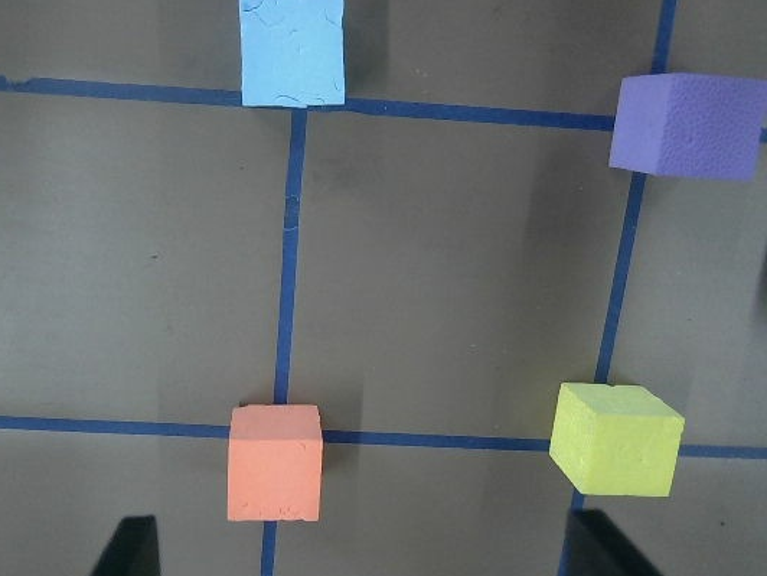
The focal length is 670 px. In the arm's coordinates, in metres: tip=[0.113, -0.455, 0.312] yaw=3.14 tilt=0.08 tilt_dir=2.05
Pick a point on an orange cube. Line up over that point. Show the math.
Orange cube: at (274, 441)
Spot straight below the gripper: (309, 286)
Gap right in the picture ≈ -0.027 m
Gap up in the picture ≈ -0.090 m
Picture right, in the arm's axes = (cos(yaw), sin(yaw)) = (cos(3.14), sin(3.14)) = (-1.000, 0.002)
Picture up, in the arm's axes = (-sin(yaw), cos(yaw)) = (-0.002, -1.000)
Move = gap right × picture right + gap up × picture up = -0.027 × (-1.000, 0.002) + (-0.090) × (-0.002, -1.000) = (0.027, 0.090) m
Target = tip + move = (0.113, -0.455) + (0.027, 0.090) = (0.140, -0.365) m
Length of the move = √(0.027² + 0.090²) = 0.094 m
Lined up to begin with (within 0.02 m)? 0.094 ≥ 0.02, so no
